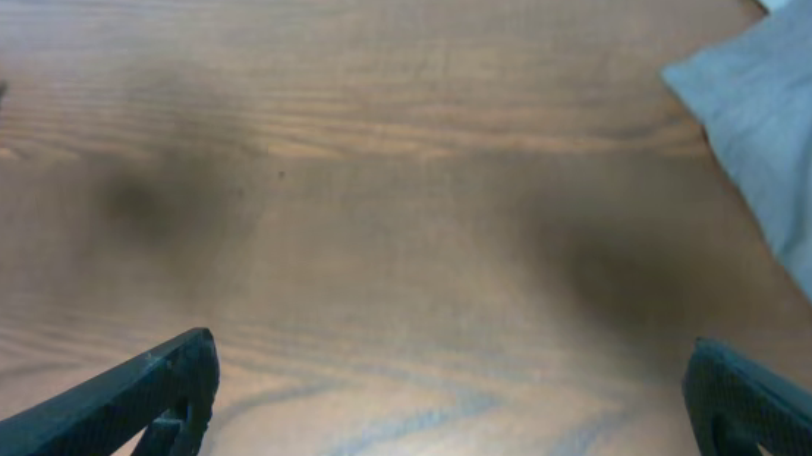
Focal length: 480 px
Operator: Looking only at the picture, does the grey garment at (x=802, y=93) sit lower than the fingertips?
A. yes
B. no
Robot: B
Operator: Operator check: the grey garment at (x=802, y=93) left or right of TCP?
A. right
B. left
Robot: A
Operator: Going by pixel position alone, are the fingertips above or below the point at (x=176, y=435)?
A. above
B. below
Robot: A
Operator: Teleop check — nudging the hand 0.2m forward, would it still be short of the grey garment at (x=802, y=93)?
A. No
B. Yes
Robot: B
